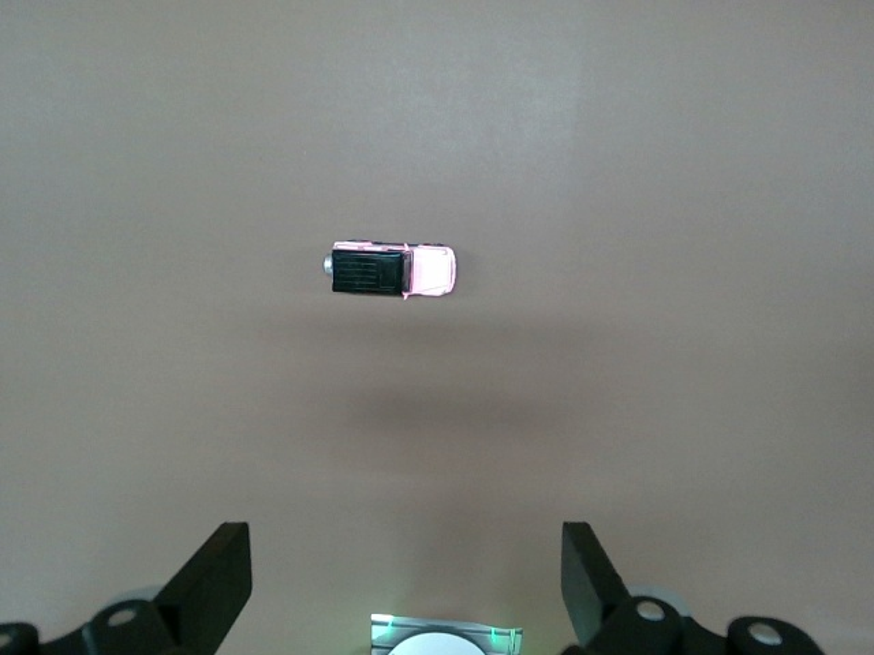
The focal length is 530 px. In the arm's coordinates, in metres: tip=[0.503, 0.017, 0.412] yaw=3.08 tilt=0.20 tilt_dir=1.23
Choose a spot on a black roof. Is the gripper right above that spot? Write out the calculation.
Black roof: pixel (359, 272)
Where the gripper would land: (452, 286)
Gap right in the image ≈ -0.089 m
Gap up in the image ≈ 0.022 m
Image right, in the arm's axes = (cos(yaw), sin(yaw)) = (cos(3.08), sin(3.08)) = (-0.998, 0.062)
Image up, in the arm's axes = (-sin(yaw), cos(yaw)) = (-0.062, -0.998)
Move = gap right · image right + gap up · image up = -0.089 · (-0.998, 0.062) + 0.022 · (-0.062, -0.998) = (0.087, -0.027) m
New position = tip + move = (0.503, 0.017) + (0.087, -0.027) = (0.590, -0.010) m
Distance to move = √(0.087² + (-0.027)²) = 0.091 m
Lined up (within 0.02 m)? 0.091 ≥ 0.02, so no
